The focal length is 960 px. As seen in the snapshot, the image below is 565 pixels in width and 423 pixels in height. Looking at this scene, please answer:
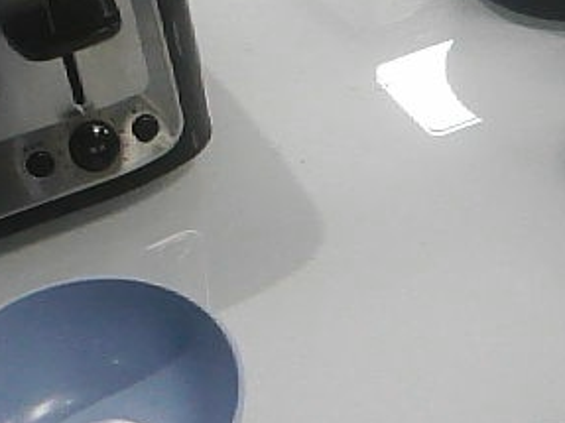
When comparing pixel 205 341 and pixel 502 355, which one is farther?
pixel 502 355

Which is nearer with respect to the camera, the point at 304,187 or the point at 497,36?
the point at 304,187

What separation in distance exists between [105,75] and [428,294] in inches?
7.84

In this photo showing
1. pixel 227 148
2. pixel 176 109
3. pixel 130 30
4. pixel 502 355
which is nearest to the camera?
pixel 502 355

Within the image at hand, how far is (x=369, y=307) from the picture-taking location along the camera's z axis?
0.48m

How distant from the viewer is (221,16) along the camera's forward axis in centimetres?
69.1

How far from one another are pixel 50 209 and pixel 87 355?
0.11 metres

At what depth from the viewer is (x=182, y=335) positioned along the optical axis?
427 millimetres

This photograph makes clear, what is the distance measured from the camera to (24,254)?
0.53 meters

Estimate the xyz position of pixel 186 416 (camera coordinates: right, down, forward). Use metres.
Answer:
(-0.043, 0.091, 0.423)

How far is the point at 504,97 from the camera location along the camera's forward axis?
1.961 ft

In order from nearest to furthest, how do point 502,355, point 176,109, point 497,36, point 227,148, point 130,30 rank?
point 502,355, point 130,30, point 176,109, point 227,148, point 497,36

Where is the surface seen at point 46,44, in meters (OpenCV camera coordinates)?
(-0.110, -0.078, 0.455)

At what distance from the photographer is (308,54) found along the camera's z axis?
2.126ft

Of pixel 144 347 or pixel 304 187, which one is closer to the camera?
pixel 144 347

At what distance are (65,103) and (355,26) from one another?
243mm

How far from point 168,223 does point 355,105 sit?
0.15 m

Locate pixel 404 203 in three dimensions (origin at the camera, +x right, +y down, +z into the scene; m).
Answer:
(0.067, -0.004, 0.533)

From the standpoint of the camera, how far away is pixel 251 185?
0.55 m

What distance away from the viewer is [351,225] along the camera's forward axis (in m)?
0.52

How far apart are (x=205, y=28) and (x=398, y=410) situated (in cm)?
34.8

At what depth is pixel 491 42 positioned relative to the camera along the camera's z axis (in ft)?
2.10

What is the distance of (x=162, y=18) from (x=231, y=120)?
0.12 meters
